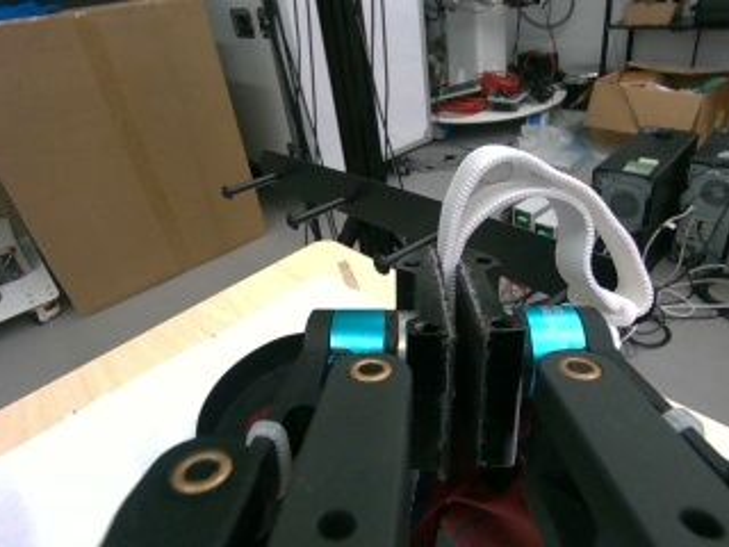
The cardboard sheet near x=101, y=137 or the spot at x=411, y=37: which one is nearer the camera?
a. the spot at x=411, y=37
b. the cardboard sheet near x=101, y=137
b
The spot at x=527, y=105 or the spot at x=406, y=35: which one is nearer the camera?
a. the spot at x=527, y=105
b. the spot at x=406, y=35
b
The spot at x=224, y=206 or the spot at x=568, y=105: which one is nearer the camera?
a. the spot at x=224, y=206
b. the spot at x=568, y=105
a
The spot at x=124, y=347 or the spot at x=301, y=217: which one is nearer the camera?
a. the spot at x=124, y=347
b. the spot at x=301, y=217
b
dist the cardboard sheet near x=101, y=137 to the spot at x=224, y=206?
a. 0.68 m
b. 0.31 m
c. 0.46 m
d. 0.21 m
c
